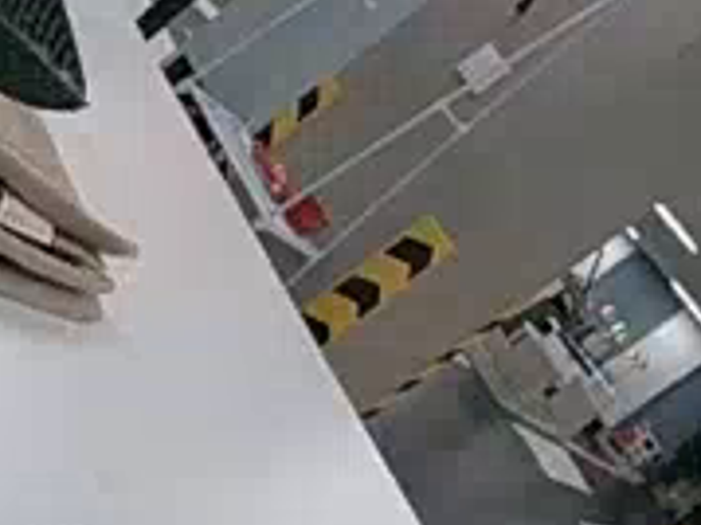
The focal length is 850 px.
Q: How far does the spot at column 585, row 131 lie from the point of view of this shot? (Unit: feet) A rough figure will do. Reply in plain English.
A: Estimated at 8ft.
Q: Distance from the spot at column 471, row 495 to the spot at column 585, row 131? (Unit: feet) A rough figure will do. Reply in plain English.
A: About 8ft.
Q: What is the Euclidean distance between the spot at column 679, row 29 and the spot at column 272, row 139? (Unit: feet) A rough figure will do. Reply in plain English.
A: Just about 4ft.
Q: How far back from the lens is the spot at column 413, row 370? (Unit: feet) A rough figure will do. Reply in plain English.
A: Estimated at 10ft.
Q: Between the spot at column 272, row 139 and the spot at column 491, row 362, which is further from where the shot was taken? Reply in plain English.
A: The spot at column 491, row 362, it's more distant.
Q: quick q: the spot at column 248, row 29 under 6ft from the cam?
A: No
